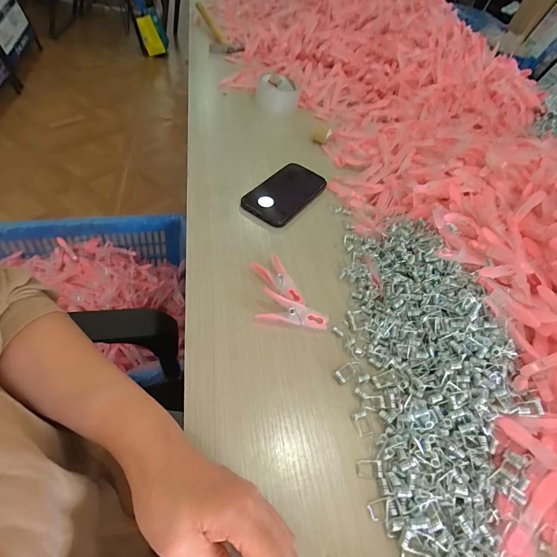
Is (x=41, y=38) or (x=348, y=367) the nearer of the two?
(x=348, y=367)

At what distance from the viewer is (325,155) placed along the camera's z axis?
654 mm

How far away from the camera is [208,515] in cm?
20.7

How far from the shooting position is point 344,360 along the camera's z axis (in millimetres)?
370

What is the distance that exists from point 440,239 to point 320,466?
0.33 meters

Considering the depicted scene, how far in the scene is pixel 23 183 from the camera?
145.8 cm

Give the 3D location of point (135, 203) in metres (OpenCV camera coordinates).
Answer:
(-0.679, -0.355, 1.639)

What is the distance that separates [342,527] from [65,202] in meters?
1.61

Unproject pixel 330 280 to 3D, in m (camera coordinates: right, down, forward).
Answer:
(0.067, 0.002, 0.445)

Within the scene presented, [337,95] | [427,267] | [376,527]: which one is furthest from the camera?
[337,95]

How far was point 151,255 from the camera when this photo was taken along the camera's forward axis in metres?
1.02

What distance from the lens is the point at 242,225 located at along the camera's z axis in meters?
0.48

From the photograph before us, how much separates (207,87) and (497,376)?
0.77 metres

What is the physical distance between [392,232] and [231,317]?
26.5 centimetres

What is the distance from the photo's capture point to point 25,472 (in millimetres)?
191

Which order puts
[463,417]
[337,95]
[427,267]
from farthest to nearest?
[337,95], [427,267], [463,417]

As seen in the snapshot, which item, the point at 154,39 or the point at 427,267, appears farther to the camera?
the point at 154,39

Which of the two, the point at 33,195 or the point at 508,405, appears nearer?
the point at 508,405

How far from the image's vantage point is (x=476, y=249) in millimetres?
463

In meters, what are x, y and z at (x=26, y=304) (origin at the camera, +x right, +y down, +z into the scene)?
(-0.219, 0.022, 0.300)

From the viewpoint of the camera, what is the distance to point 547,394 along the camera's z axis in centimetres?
36.2

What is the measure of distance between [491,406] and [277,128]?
0.62 m

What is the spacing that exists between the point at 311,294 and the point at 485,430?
0.22 metres
